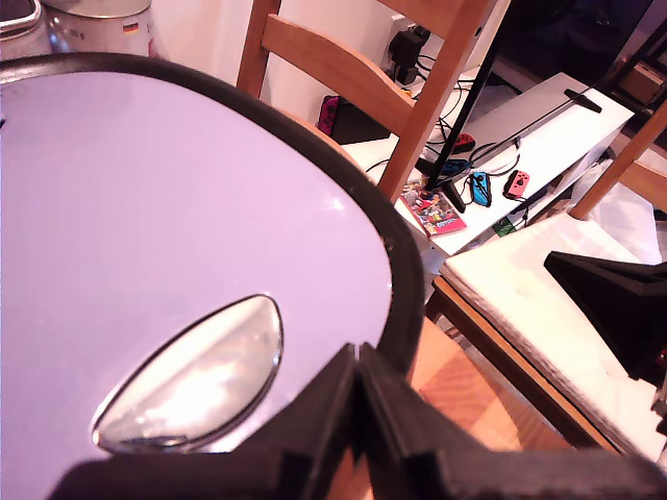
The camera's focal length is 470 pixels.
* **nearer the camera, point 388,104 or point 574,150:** Point 388,104.
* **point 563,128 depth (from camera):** 1828 millimetres.
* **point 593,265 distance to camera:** 274 millimetres.
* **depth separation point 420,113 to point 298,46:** 121 millimetres.
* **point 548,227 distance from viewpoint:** 1114 millimetres.
